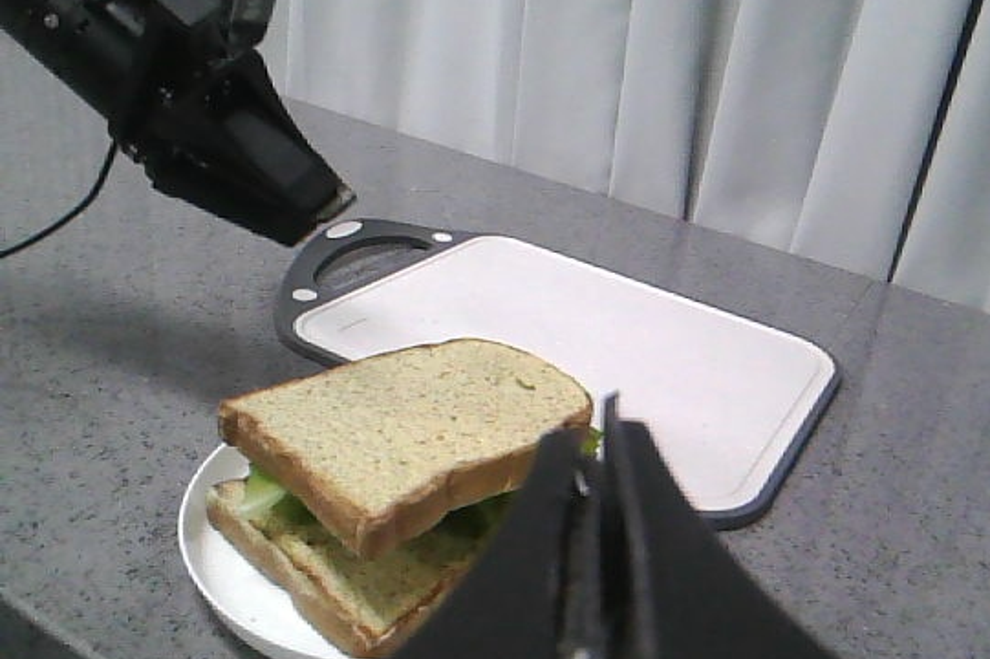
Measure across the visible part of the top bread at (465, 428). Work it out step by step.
Physical span ~ 13.9 cm
Endpoints: (281, 484), (586, 392)
Span in pixels = sqrt((586 - 281)**2 + (484 - 392)**2) = 319 px
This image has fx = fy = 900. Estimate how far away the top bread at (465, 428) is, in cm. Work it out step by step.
Distance from the camera = focal length * physical span / span in pixels = 900 * 13.9 / 319 = 39.2 cm
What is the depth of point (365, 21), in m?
0.984
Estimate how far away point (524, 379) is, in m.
0.425
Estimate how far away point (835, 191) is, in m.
0.794
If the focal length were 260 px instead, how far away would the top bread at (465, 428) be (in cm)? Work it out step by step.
Distance from the camera = focal length * physical span / span in pixels = 260 * 13.9 / 319 = 11.3 cm
